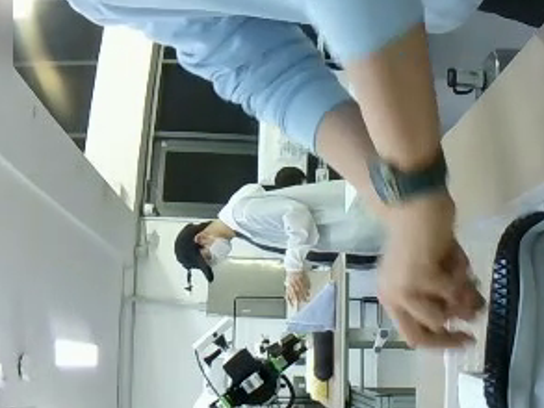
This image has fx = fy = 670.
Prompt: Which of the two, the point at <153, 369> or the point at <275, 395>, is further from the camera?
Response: The point at <153, 369>

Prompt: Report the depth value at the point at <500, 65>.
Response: 6.6 feet

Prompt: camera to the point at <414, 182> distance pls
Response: 1.7 feet

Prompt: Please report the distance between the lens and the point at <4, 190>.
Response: 11.6 feet

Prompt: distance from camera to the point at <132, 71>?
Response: 20.1 feet

